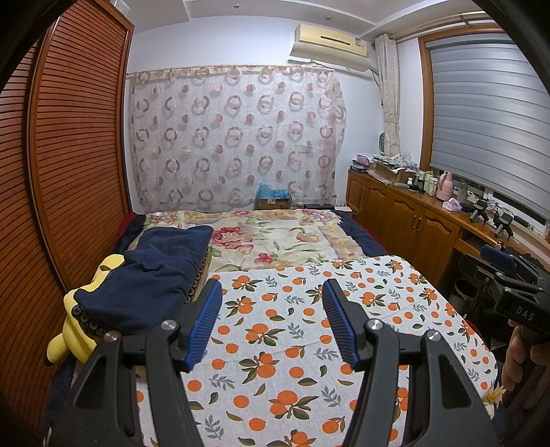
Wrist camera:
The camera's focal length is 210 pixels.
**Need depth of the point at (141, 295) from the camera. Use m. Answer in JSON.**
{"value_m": 0.25}

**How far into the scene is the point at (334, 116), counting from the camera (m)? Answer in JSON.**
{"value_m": 2.00}

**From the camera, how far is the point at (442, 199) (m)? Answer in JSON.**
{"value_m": 1.29}

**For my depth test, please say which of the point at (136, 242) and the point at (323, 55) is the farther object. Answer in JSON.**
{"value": "point at (323, 55)"}

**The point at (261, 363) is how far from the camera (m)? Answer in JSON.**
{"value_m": 0.27}

